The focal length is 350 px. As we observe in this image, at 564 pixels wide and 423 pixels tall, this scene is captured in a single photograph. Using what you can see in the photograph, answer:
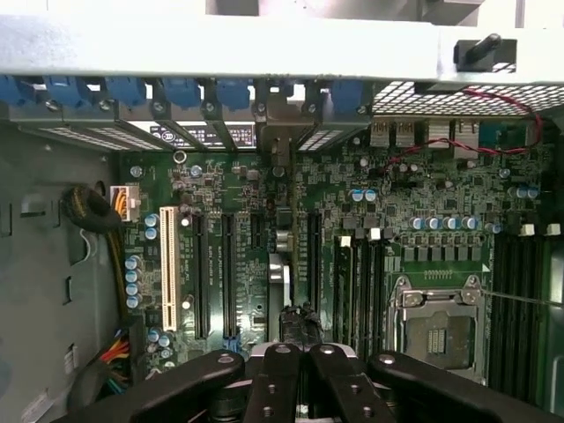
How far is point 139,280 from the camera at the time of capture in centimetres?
24.6

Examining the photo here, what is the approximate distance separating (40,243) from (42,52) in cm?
10.6

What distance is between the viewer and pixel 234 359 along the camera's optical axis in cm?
9.9

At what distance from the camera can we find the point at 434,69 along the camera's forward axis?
0.10 metres

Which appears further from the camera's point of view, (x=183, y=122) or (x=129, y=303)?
(x=129, y=303)

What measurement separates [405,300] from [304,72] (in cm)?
20.9

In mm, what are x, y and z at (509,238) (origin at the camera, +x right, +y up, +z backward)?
(167, -17, -250)

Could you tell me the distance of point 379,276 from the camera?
0.844ft

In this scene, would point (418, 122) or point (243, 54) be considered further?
point (418, 122)

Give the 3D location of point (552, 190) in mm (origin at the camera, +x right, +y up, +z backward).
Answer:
(207, 19, -261)

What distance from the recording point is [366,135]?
0.24m

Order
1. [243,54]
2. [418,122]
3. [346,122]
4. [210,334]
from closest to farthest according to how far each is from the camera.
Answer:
[243,54] < [346,122] < [418,122] < [210,334]

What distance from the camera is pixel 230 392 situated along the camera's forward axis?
0.09 meters

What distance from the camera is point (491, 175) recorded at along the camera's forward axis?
0.853 ft

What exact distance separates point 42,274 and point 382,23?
18.2cm

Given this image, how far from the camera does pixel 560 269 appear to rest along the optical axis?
0.861 ft

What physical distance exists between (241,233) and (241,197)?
2.6 centimetres

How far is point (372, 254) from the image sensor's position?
0.833 feet

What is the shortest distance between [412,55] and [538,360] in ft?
0.94

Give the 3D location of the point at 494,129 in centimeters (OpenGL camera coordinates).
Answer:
(15.6, 6.3, -25.0)

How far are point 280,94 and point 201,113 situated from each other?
0.03m

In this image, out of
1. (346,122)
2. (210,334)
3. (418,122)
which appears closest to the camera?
(346,122)
